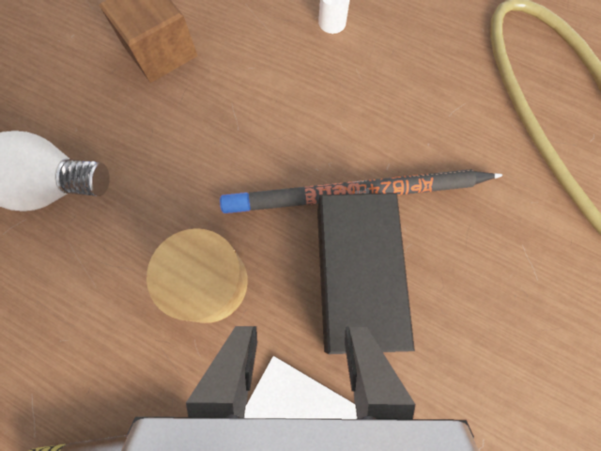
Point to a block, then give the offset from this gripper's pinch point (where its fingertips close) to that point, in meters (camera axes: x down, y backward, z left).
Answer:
(363, 271), offset (-0.021, -0.023, -0.028)

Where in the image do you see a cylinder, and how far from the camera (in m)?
(196, 276), 0.162 m

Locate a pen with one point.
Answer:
(362, 186)

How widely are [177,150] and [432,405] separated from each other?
0.18 m

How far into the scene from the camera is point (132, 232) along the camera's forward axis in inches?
7.75

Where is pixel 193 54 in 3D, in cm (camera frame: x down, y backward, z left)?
(-10.1, -22.3, 6.3)

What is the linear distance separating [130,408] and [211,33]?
21.1cm

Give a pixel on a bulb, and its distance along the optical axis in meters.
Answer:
[43,173], 0.174 meters

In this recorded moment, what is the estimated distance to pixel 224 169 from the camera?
20.7 centimetres

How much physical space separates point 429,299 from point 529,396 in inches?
2.41

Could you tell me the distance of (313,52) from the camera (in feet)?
0.75

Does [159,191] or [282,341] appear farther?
[159,191]

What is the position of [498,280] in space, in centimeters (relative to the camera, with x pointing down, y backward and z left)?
(2.8, -19.2, -10.0)

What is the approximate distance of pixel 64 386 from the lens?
176mm

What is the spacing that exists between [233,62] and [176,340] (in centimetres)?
16.0

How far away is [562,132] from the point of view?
216 millimetres

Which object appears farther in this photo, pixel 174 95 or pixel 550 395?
pixel 174 95

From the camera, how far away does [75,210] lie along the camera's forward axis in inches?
7.86

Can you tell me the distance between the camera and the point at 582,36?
235 mm

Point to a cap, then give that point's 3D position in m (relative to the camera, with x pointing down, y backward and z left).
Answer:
(332, 15), at (-0.122, -0.220, -0.019)

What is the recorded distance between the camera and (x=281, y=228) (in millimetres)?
198

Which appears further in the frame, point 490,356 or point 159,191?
point 159,191
